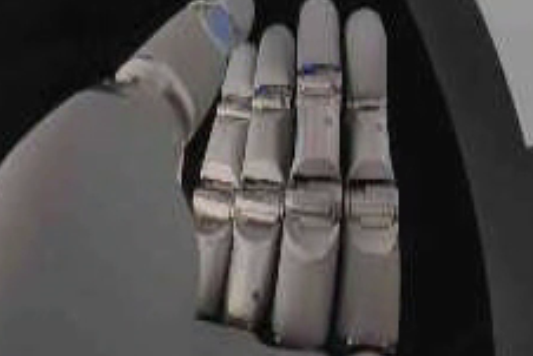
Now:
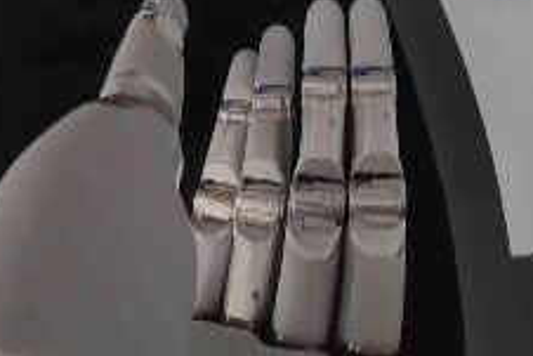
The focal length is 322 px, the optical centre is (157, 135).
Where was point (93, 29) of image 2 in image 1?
[71, 4]
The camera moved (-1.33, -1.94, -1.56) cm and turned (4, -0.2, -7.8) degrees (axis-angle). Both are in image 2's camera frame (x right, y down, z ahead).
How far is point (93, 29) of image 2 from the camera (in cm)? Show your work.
Same point in image 1: (71, 4)
Lens distortion: too large to triangulate
Depth by eye ≈ 84.1 cm
